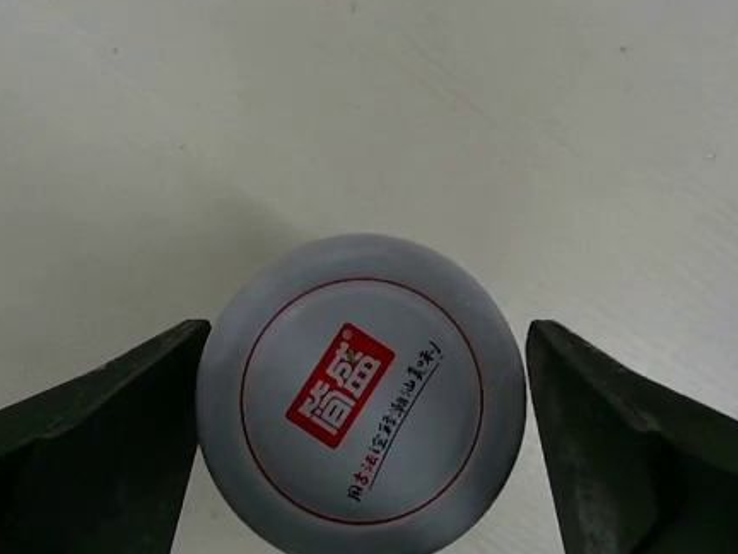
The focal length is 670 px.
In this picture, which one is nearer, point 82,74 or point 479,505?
point 479,505

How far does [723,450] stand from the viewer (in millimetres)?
75

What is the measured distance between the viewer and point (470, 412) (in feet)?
0.400

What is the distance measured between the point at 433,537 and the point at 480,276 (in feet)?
0.365

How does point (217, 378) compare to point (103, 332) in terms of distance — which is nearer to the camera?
point (217, 378)

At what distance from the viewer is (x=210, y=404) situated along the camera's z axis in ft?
0.405

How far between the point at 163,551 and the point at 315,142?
14.1cm

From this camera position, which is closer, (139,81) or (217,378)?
(217,378)

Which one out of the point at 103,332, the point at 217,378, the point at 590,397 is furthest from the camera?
the point at 103,332

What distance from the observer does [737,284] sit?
0.712ft

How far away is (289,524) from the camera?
4.78 inches

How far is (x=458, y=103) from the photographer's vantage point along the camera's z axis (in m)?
0.225

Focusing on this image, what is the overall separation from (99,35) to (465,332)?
0.181 meters

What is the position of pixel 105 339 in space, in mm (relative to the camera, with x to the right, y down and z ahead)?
(-86, 20, 220)

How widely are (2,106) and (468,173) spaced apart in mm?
161

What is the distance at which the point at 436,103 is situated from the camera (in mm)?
225

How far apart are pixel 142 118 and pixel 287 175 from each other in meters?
0.054

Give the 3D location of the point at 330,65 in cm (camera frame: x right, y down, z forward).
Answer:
(-1.3, -7.2, 22.7)

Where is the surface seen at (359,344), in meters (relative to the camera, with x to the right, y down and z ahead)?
(-0.002, 0.012, 0.123)

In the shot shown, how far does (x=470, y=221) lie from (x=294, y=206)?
0.059 metres

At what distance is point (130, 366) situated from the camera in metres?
0.115

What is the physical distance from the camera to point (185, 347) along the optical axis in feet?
0.444

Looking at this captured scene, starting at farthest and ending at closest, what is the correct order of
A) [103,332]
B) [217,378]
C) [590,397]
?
[103,332], [217,378], [590,397]
